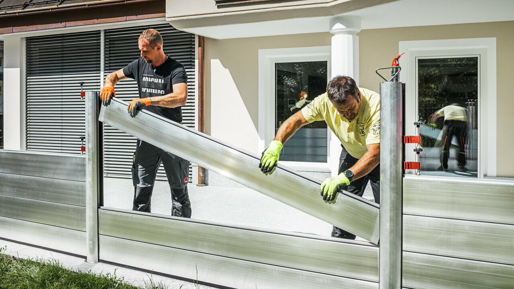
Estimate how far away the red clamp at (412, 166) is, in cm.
234.6
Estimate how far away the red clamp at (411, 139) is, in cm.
238.1
